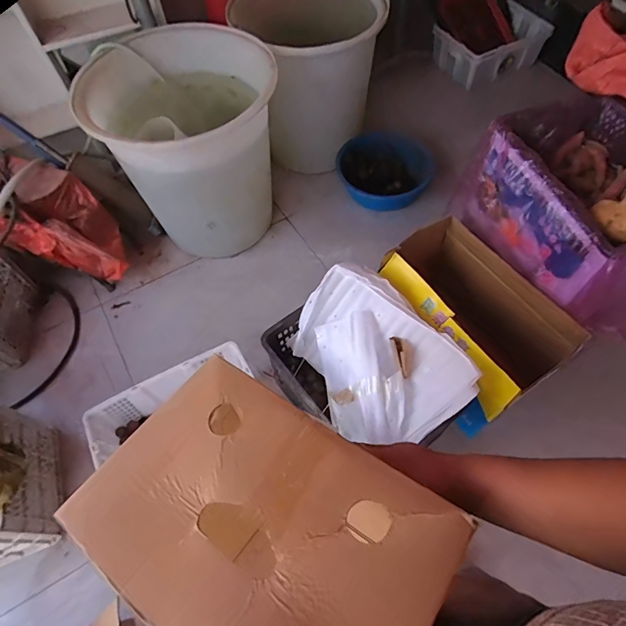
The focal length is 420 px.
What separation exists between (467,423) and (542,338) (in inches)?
14.25

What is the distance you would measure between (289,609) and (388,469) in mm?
136

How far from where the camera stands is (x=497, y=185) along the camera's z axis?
4.630ft

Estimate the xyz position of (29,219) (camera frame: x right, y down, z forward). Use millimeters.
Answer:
(-993, -328, 1461)

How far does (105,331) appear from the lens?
165.4cm

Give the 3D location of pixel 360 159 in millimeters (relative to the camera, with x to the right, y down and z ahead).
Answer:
(250, -804, 2189)

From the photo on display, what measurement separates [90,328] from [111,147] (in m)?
0.72

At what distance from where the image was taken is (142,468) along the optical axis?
16.64 inches

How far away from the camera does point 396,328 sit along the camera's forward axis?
121.3 centimetres

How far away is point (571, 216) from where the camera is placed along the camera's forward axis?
1.13 meters

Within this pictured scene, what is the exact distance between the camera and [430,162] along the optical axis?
7.502 ft

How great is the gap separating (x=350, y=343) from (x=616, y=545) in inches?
36.29

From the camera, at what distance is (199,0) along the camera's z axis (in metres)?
2.00

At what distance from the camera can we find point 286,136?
190.0 cm

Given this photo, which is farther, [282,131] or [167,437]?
[282,131]

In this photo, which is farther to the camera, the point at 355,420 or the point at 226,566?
the point at 355,420

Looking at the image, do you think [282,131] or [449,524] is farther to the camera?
[282,131]

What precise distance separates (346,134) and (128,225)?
111.6 centimetres

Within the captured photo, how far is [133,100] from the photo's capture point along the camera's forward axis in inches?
61.68

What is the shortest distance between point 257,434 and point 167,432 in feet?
0.33

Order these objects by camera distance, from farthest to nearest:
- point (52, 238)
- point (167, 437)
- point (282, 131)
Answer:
point (282, 131) → point (52, 238) → point (167, 437)

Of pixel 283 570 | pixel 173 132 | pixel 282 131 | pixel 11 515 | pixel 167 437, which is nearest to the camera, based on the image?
pixel 283 570

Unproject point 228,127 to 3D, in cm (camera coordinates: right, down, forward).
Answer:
(-29.5, -65.2, 146.6)
